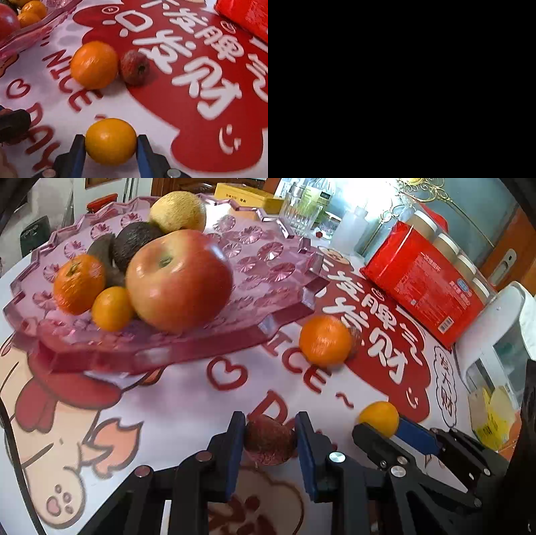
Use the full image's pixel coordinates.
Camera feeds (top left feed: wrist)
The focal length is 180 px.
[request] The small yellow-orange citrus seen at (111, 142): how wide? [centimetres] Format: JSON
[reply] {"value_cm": 3.4}
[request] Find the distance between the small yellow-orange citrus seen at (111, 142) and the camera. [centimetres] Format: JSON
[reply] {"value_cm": 10.8}
